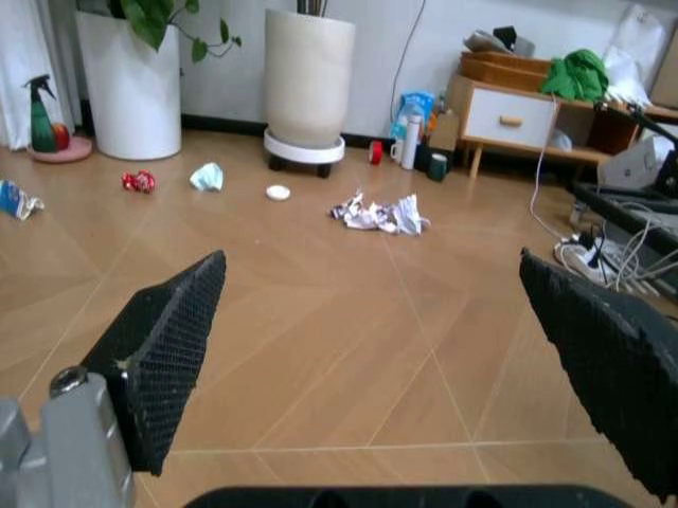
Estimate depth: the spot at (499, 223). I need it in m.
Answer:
It's 1.47 meters away.
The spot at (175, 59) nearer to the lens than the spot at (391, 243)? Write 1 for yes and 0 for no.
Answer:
0
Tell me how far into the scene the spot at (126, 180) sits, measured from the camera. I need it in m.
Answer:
Somewhere near 1.20 meters.
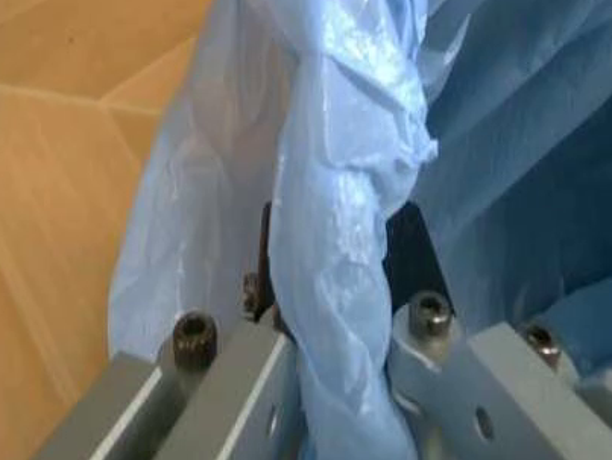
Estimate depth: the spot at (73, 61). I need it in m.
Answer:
It's 0.52 meters away.
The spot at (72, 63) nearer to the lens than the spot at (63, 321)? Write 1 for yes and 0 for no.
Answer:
0
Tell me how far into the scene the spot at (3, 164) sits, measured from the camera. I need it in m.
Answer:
Somewhere near 0.47 meters.
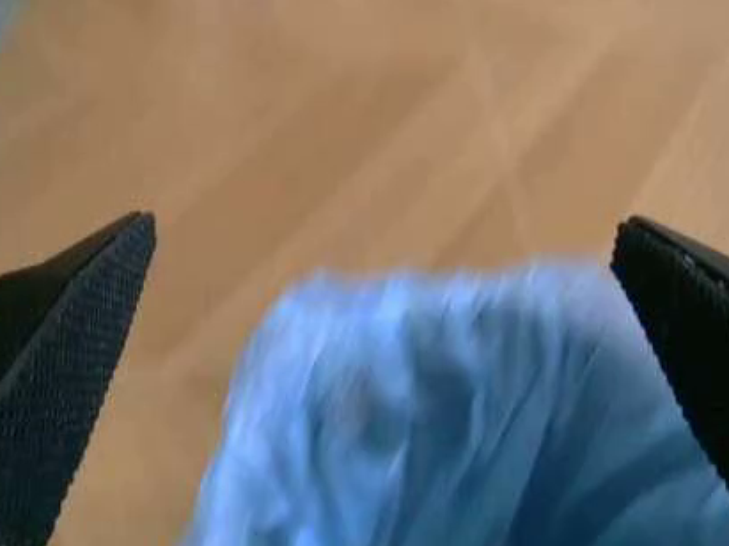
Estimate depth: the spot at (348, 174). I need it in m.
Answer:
It's 0.73 meters away.
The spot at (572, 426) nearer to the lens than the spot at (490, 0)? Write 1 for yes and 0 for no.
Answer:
1
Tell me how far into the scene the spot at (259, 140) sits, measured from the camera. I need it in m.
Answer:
Somewhere near 0.76 meters.
